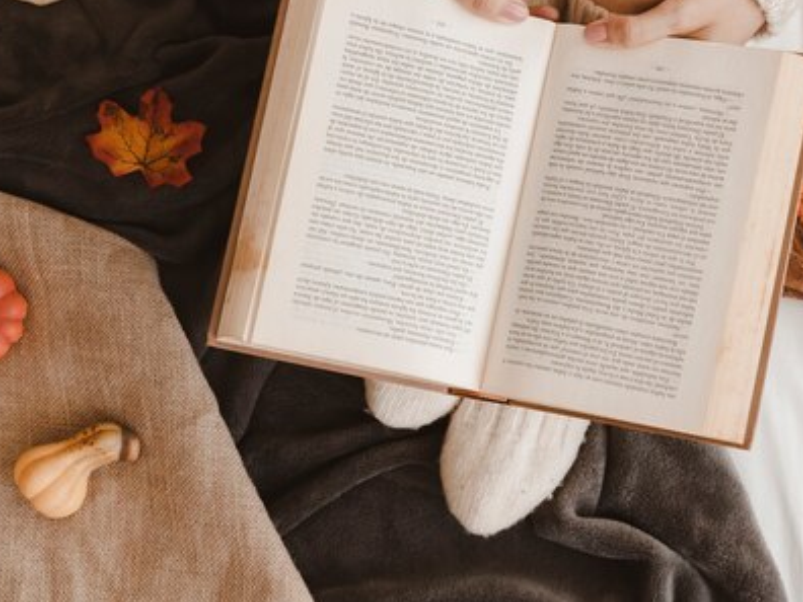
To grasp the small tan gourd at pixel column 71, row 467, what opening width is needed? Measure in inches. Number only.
1.6

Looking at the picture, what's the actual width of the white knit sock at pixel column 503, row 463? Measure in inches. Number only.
3.2

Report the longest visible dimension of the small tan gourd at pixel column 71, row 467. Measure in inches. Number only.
3.0

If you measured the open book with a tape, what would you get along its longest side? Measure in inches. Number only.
11.6

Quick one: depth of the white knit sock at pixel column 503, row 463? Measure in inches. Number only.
42.1

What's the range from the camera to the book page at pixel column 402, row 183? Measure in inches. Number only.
35.3

